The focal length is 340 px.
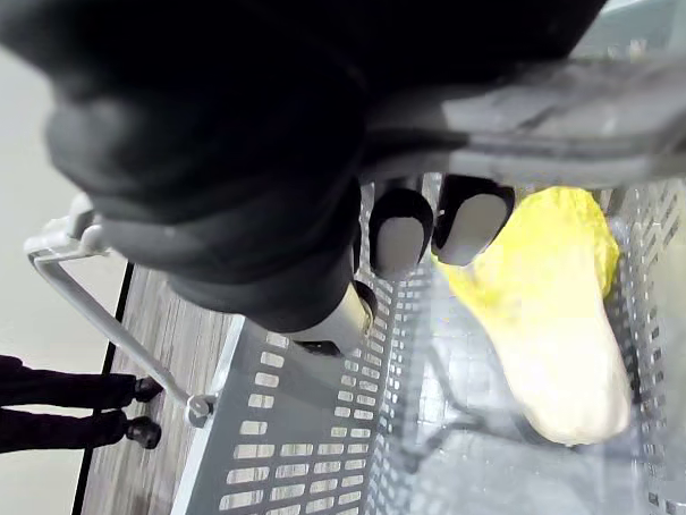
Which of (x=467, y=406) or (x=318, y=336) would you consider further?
(x=467, y=406)

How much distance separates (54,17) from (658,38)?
0.868 ft

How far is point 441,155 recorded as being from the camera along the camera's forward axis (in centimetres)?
6.7

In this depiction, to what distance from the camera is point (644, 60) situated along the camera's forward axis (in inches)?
2.16

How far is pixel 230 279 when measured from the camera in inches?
2.52

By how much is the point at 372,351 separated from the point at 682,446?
0.199 m

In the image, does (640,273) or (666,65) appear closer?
(666,65)

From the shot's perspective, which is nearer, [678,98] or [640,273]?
[678,98]

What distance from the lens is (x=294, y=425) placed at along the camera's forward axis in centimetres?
22.1

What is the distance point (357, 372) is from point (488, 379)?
0.360 ft

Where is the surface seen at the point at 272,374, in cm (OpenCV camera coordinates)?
(-4.4, 7.3, 20.7)

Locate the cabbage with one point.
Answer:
[543, 320]

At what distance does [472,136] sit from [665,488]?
0.793ft

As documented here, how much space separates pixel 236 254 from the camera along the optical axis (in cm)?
5.8

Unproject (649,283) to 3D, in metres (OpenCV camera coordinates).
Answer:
(0.182, 0.015, 0.208)

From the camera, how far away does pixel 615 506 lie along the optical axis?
0.705ft

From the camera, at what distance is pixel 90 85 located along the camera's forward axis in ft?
0.132

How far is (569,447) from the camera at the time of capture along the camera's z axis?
0.796ft
